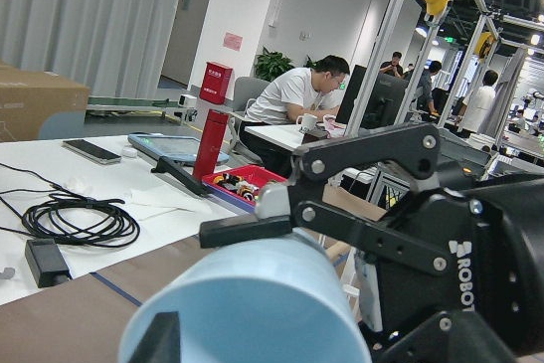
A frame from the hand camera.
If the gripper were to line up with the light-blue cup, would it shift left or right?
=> left
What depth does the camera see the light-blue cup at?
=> 0.15 m
